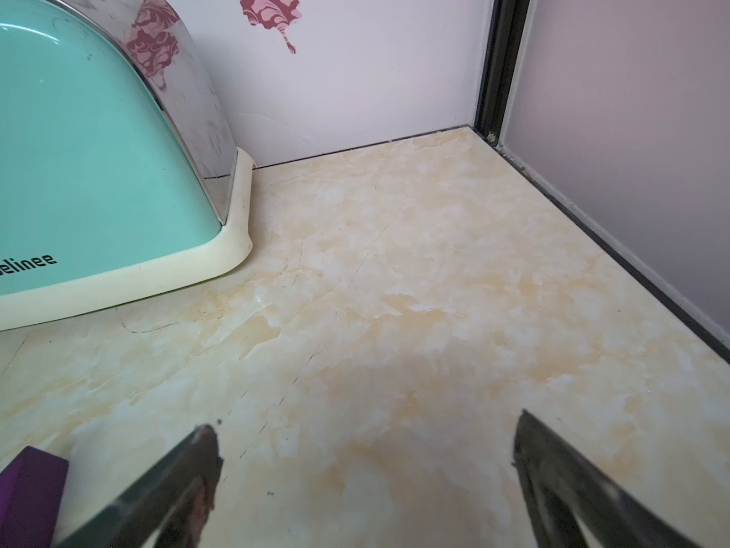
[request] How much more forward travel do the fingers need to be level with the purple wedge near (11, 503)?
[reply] ~1.9 centimeters.
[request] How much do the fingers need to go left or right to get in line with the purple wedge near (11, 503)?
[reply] 16.9 centimeters to the left.
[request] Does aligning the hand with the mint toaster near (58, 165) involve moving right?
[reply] Nope.
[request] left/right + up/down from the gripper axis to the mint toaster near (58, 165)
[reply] 18.9 centimeters to the left / 5.5 centimeters up.
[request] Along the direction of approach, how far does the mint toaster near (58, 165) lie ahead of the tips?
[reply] ~12.6 centimeters.
